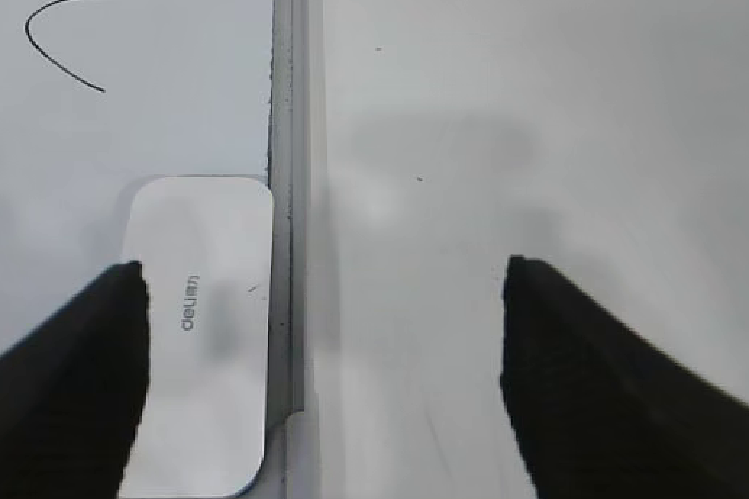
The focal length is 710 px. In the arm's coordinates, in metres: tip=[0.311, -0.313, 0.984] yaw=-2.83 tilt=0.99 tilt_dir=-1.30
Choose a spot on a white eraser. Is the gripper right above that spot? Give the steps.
White eraser: at (204, 322)
Spot straight below the gripper: (291, 483)
Offset right in the picture ≈ -0.038 m
Offset up in the picture ≈ 0.059 m
Picture right, in the arm's axes = (cos(yaw), sin(yaw)) = (cos(-2.83), sin(-2.83)) = (-0.952, -0.307)
Picture up, in the arm's axes = (-sin(yaw), cos(yaw)) = (0.307, -0.952)
Move = offset right · picture right + offset up · picture up = -0.038 · (-0.952, -0.307) + 0.059 · (0.307, -0.952) = (0.054, -0.045) m
New position = tip + move = (0.311, -0.313) + (0.054, -0.045) = (0.365, -0.358) m
Length of the move = √(0.054² + (-0.045)²) = 0.070 m
Lined up (within 0.02 m)? 0.070 ≥ 0.02, so no
